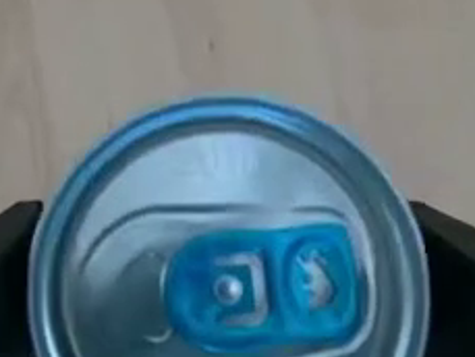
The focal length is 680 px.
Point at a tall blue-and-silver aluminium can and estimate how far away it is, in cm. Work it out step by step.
Position in the image: (231, 266)
Edges: (30, 298), (426, 298)
Span in the image = 426 - 30 = 396 px
Real span ~ 5.1 cm
Depth = focal length * real span / span in the image = 680 * 5.1 / 396 = 8.8 cm
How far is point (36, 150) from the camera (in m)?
0.22
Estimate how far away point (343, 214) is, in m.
0.09
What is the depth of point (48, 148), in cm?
22.3
